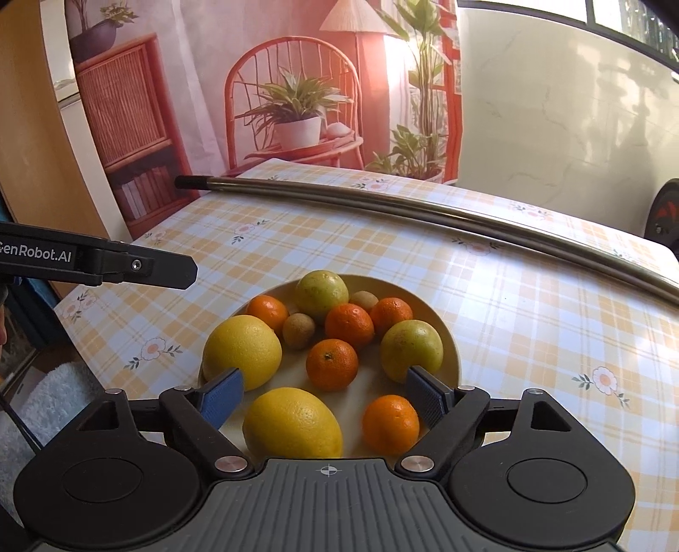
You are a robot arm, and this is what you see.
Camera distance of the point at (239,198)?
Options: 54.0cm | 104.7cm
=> 54.0cm
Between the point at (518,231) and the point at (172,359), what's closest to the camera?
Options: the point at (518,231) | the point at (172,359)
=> the point at (172,359)
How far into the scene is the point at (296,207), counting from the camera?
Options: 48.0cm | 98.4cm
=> 48.0cm
